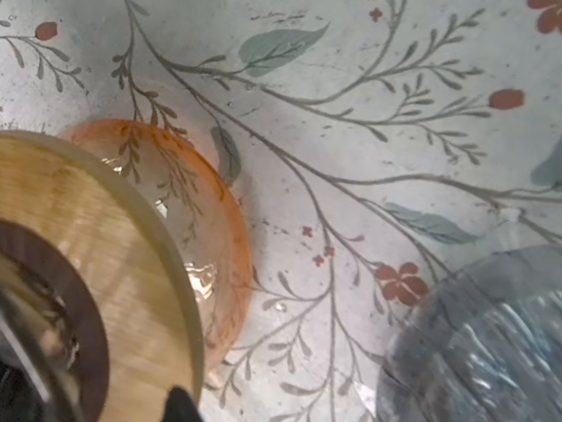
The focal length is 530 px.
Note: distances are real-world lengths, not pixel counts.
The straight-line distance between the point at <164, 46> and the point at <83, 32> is 0.036 meters.
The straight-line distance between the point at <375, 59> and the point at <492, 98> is 0.037 meters.
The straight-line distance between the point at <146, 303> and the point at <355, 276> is 0.111 meters.
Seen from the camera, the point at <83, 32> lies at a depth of 0.204 meters.
